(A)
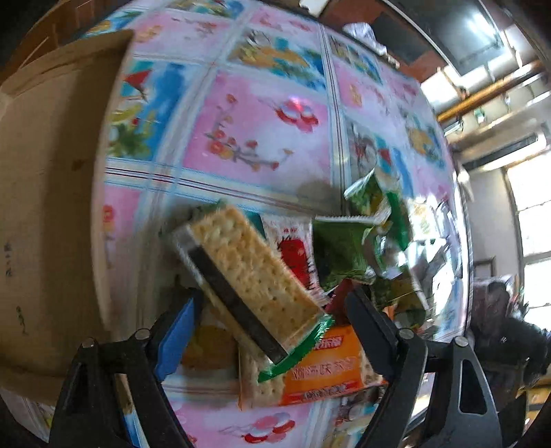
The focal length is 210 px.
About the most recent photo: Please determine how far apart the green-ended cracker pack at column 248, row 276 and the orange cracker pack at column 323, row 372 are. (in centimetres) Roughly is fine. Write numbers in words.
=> nine centimetres
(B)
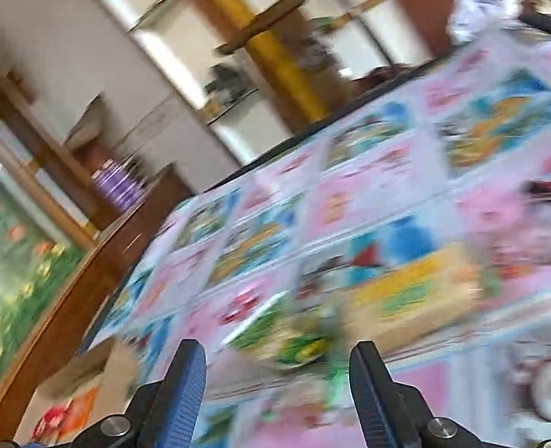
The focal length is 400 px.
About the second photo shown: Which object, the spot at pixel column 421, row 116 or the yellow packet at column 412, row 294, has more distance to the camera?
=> the spot at pixel column 421, row 116
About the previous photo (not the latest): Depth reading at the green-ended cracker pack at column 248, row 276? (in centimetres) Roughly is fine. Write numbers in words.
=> eleven centimetres
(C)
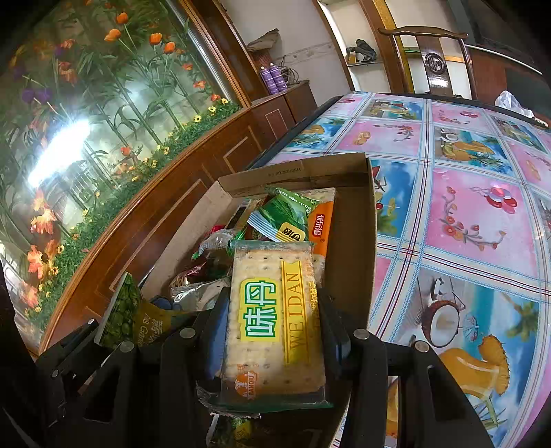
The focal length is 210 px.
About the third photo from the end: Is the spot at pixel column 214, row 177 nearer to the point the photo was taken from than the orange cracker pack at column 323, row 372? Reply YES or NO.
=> NO
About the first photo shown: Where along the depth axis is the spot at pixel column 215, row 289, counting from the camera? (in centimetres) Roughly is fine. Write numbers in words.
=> ten centimetres
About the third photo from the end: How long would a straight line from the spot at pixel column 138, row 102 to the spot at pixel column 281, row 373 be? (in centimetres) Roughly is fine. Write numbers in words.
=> twenty-three centimetres
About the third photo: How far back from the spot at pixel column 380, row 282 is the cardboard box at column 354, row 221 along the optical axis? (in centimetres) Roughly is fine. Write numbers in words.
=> four centimetres
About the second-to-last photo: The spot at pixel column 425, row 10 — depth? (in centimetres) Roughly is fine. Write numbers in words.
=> one hundred thirty-four centimetres
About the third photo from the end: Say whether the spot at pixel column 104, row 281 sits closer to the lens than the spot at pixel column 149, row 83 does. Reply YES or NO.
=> YES
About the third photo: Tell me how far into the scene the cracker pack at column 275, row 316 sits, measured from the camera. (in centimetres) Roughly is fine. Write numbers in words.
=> ten centimetres
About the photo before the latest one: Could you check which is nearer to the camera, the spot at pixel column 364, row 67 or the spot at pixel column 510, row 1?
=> the spot at pixel column 510, row 1
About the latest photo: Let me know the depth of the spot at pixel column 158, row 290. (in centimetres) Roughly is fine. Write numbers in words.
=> twenty-one centimetres
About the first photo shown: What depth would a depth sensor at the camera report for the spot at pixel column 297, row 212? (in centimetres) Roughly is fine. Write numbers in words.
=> seventeen centimetres
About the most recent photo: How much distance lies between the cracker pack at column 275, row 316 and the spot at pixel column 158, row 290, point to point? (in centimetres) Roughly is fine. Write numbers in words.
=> seventeen centimetres
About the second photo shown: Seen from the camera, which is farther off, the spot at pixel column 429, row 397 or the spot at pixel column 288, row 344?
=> the spot at pixel column 288, row 344
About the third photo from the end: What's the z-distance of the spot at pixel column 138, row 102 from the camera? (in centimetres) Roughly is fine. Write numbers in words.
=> thirteen centimetres
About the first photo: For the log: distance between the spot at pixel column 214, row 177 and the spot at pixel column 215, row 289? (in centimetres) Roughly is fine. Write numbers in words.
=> eight centimetres
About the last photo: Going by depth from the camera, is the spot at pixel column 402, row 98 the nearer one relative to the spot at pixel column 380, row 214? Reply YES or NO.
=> NO
